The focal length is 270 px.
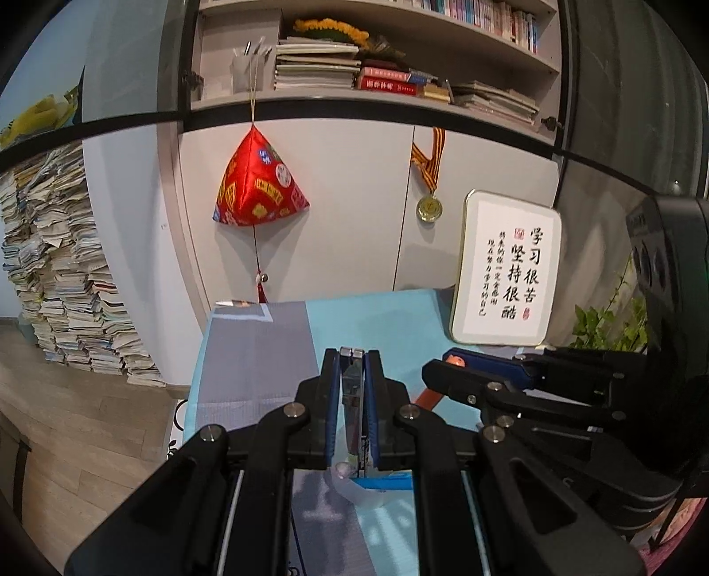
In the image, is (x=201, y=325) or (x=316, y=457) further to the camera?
(x=201, y=325)

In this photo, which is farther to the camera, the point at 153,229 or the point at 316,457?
the point at 153,229

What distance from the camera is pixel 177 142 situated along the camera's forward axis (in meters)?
0.424

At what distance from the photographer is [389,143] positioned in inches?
20.89

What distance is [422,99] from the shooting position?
0.496 m

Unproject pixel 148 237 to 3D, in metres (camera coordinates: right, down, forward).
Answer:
(-0.462, -0.115, 0.468)

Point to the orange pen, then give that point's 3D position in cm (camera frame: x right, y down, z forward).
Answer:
(432, 399), at (4.7, 6.7, 15.2)

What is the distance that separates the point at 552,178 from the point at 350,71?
0.670 m

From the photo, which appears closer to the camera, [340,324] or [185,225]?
[340,324]

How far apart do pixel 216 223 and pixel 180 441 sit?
0.701m

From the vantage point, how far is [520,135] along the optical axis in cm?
57.4

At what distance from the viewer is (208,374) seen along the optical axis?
0.322 metres

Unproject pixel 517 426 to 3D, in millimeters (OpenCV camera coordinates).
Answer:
(52, 44, 68)

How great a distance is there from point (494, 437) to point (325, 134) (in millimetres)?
575

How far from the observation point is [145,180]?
399 millimetres

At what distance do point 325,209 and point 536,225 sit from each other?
0.436 meters

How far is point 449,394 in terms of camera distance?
130mm

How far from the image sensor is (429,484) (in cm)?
4.9
